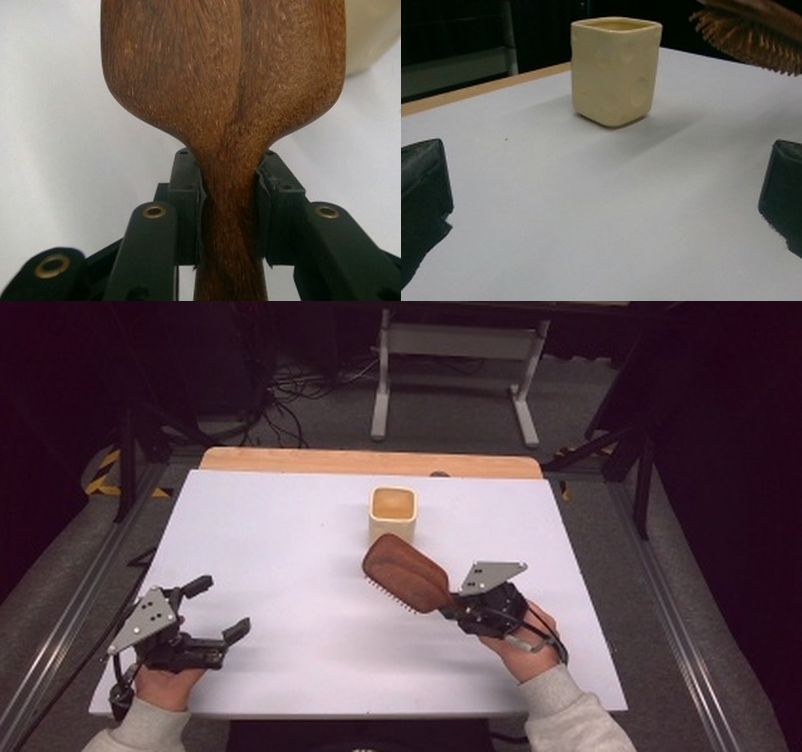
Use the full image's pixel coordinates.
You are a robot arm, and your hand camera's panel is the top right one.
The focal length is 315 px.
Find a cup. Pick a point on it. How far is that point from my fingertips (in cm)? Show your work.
Where the fingertips would meet: at (611, 167), depth ≈ 11.2 cm
Cup: at (614, 70), depth ≈ 33.1 cm
Forward = object depth - fingertip depth = 33.1 - 11.2 = 21.9 cm
Right of the fingertips ≈ 2.3 cm
Down from the fingertips ≈ -9.9 cm
Distance = sqrt(forward^2 + right^2 + down^2) = sqrt(21.9^2 + 2.3^2 + (-9.9)^2) = 24.1 cm
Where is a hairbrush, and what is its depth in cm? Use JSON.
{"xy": [767, 38], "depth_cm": 23.7}
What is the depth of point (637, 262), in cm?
21.1
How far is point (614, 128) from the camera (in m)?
0.38
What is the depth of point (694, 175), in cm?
29.7
